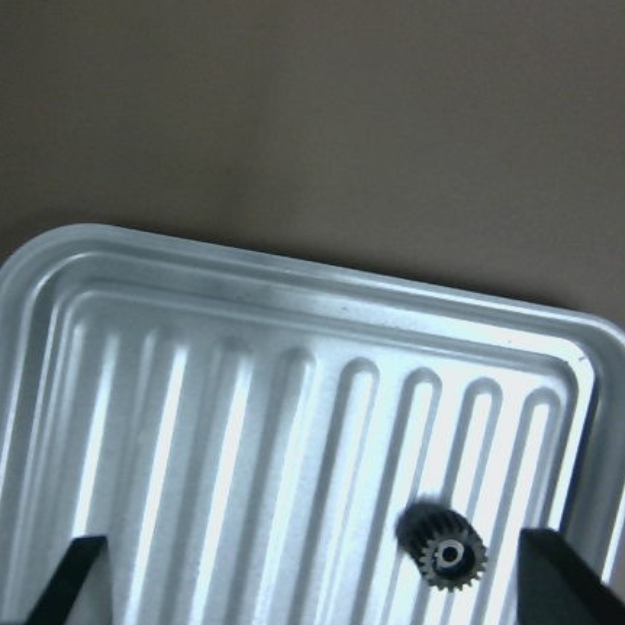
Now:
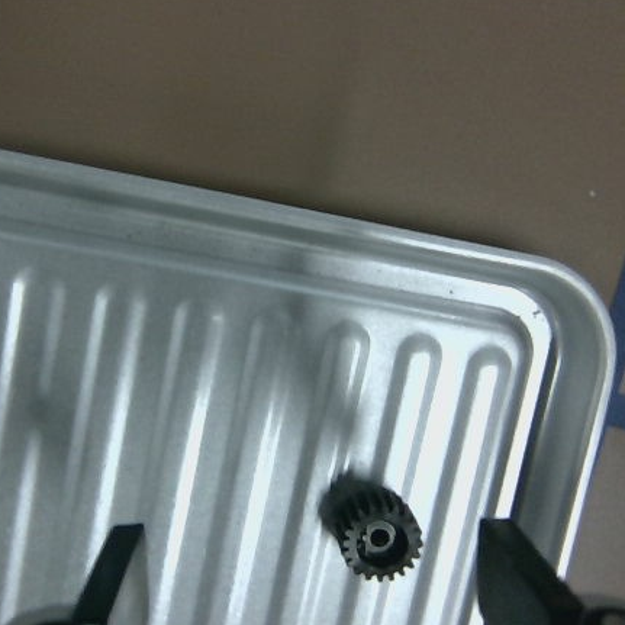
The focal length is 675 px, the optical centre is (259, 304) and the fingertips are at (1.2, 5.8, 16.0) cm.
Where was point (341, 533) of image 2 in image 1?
[417, 550]
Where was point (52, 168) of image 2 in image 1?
[186, 246]
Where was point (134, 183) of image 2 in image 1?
[250, 257]
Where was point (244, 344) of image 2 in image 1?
[334, 388]
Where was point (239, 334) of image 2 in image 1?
[330, 380]
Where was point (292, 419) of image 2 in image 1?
[374, 452]
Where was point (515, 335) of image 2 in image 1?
[564, 378]
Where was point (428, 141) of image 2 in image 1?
[489, 214]
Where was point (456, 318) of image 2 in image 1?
[514, 364]
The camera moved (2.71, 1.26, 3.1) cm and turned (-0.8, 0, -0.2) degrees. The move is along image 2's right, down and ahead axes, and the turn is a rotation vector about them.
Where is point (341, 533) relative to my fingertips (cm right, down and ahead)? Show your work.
Same point in image 1: (417, 550)
Lens distortion: small
Without the rotation = (417, 550) rotated by (0.8, 0, 0.2) degrees = (415, 540)
Shift in x = 415 − 341 = 74 px
Pixels from centre = 415 − 259 = 156 px
Depth = (focal length × move right − pixels from centre × move ahead) / shift = (675 × 2.71 − 156 × 3.1) / 74 = (1829.25 − 483.6) / 74 = 1345.65 / 74 = 18.2 cm
Right of the camera = (x − centre x) × depth / focal length = (341 − 259) × 18.2 / 675 = 2.2 cm
Down from the camera = (y − centre y) × depth / focal length = (533 − 304) × 18.2 / 675 = 6.2 cm
From the fingertips = (right, down, depth) − fingertips = (2.2, 6.2, 18.2) − (1.2, 5.8, 16.0) = (1.0, 0.4, 2.2) cm
Between the fingers? no
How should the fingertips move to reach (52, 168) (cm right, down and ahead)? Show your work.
Same point in image 1: (186, 246)
Lens distortion: small
Without the rotation = (186, 246) rotated by (0.8, 0, 0.2) degrees = (186, 236)
Shift in x = 186 − 52 = 134 px
Pixels from centre = 186 − 259 = -73 px
Depth = (focal length × move right − pixels from centre × move ahead) / shift = (675 × 2.71 − (-73) × 3.1) / 134 = (1829.25 − (-226.3)) / 134 = 2055.55 / 134 = 15.3 cm
Right of the camera = (x − centre x) × depth / focal length = (52 − 259) × 15.3 / 675 = -4.7 cm
Down from the camera = (y − centre y) × depth / focal length = (168 − 304) × 15.3 / 675 = -3.1 cm
From the fingertips = (right, down, depth) − fingertips = (-4.7, -3.1, 15.3) − (1.2, 5.8, 16.0) = (-5.9, -8.9, -0.7) cm
Between the fingers? no
